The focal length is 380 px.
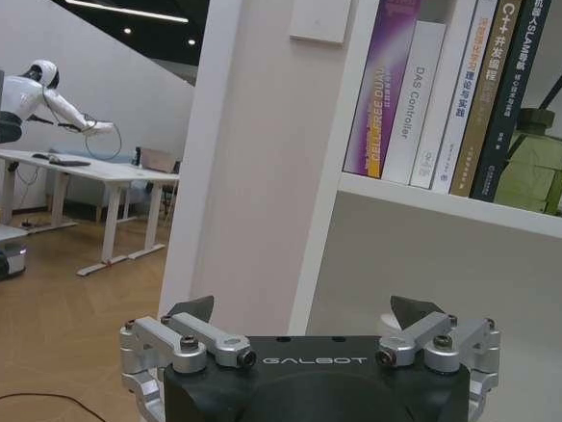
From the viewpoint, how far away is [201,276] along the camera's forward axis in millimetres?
664

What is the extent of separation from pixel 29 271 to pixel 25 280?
17.8cm

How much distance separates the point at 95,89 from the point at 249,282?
4550mm

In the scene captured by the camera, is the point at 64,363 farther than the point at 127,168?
No

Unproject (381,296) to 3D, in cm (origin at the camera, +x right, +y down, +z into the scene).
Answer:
(16.1, 13.7, 60.6)

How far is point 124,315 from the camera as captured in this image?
223.2 centimetres

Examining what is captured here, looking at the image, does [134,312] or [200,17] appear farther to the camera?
[200,17]

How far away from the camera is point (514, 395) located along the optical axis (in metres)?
0.590

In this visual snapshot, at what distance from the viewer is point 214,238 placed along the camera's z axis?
653mm

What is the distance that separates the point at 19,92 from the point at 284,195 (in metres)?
2.418

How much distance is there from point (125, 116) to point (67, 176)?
5.563 feet

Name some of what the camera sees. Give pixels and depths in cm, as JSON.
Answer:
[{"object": "white book", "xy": [409, 106], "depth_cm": 40.0}, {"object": "purple book", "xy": [383, 76], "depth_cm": 40.2}, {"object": "dark book", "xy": [516, 76], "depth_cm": 37.6}]

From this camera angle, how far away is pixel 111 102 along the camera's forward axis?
4659 mm

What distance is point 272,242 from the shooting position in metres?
0.637

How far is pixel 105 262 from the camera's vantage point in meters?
2.917

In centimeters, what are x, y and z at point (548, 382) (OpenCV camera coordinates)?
(41.6, 26.6, 58.0)

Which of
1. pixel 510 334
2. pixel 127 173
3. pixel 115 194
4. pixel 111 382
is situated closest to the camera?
pixel 510 334

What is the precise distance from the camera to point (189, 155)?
63.6cm
